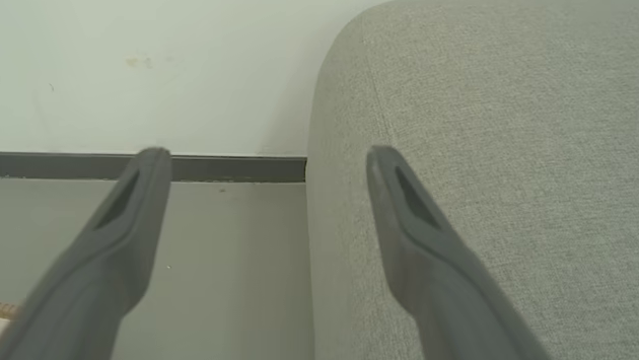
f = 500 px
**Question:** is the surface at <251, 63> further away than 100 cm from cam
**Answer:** No

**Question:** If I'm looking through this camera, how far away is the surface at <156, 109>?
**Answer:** About 68.3 cm

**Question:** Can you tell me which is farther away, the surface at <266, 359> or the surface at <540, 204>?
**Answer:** The surface at <266, 359>

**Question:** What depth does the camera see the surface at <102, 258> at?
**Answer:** About 8.0 cm

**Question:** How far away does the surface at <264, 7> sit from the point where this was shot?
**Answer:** About 58.4 cm

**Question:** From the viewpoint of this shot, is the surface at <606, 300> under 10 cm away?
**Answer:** No

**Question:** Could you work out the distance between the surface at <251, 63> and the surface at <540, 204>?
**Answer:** About 45.1 cm

